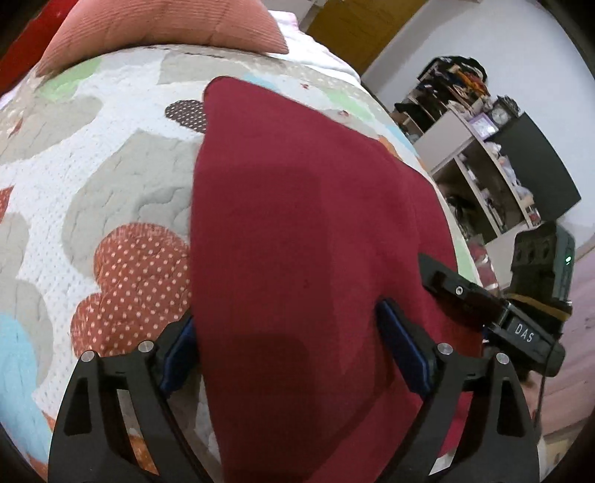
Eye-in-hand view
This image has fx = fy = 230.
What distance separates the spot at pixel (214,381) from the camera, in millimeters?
80

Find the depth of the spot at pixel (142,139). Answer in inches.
5.3

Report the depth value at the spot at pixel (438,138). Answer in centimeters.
122.2

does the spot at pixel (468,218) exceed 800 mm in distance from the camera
yes

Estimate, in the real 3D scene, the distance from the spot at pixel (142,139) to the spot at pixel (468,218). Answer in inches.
67.6

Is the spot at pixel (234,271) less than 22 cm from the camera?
yes

